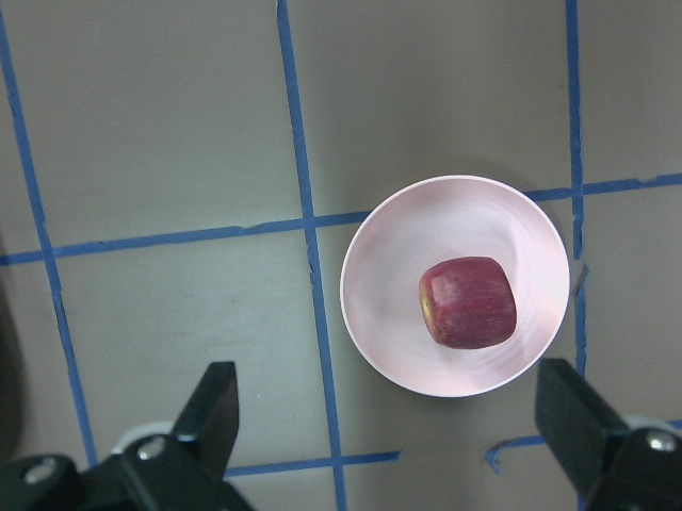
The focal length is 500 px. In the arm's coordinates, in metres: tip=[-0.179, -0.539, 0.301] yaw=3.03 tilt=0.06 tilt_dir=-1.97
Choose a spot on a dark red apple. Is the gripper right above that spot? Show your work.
Dark red apple: pixel (465, 292)
Going straight down, the gripper lands at: (364, 251)
Gap right in the picture ~ 0.075 m
Gap up in the picture ~ -0.024 m
Picture right, in the arm's axes = (cos(yaw), sin(yaw)) = (cos(3.03), sin(3.03)) = (-0.994, 0.111)
Picture up, in the arm's axes = (-sin(yaw), cos(yaw)) = (-0.111, -0.994)
Move = gap right * picture right + gap up * picture up = 0.075 * (-0.994, 0.111) + (-0.024) * (-0.111, -0.994) = (-0.072, 0.032) m
Target = tip + move = (-0.179, -0.539) + (-0.072, 0.032) = (-0.251, -0.507) m
Distance to move = sqrt((-0.072)**2 + 0.032**2) = 0.079 m
Lined up (within 0.02 m)? 0.079 >= 0.02, so no
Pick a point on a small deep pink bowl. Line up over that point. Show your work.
Small deep pink bowl: pixel (449, 217)
Going straight down, the gripper lands at: (364, 251)
Gap right in the picture ~ 0.074 m
Gap up in the picture ~ 0.027 m
Picture right, in the arm's axes = (cos(yaw), sin(yaw)) = (cos(3.03), sin(3.03)) = (-0.994, 0.111)
Picture up, in the arm's axes = (-sin(yaw), cos(yaw)) = (-0.111, -0.994)
Move = gap right * picture right + gap up * picture up = 0.074 * (-0.994, 0.111) + 0.027 * (-0.111, -0.994) = (-0.077, -0.019) m
Target = tip + move = (-0.179, -0.539) + (-0.077, -0.019) = (-0.256, -0.558) m
Distance to move = sqrt((-0.077)**2 + (-0.019)**2) = 0.079 m
Lined up already (within 0.02 m)? 0.079 >= 0.02, so no
